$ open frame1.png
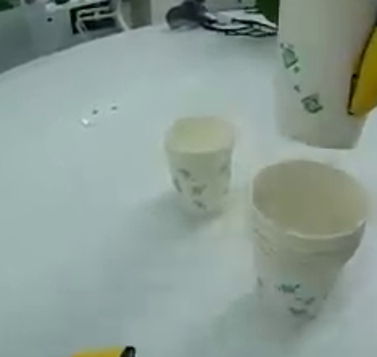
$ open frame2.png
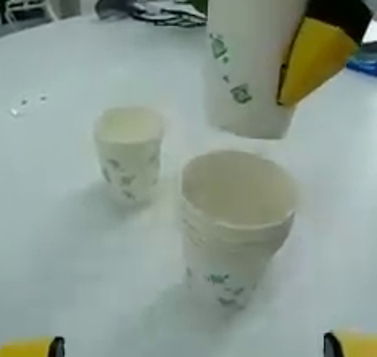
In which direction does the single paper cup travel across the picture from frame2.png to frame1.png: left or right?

Right

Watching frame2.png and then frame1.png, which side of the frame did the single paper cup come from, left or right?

Left

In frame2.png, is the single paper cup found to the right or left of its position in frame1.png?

Left

